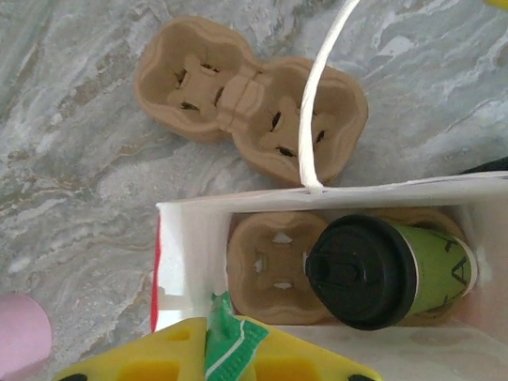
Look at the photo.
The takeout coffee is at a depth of 25.4cm.
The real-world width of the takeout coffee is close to 7.9cm.
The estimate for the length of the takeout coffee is 13.2cm.
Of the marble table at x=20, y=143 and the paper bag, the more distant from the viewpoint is the marble table.
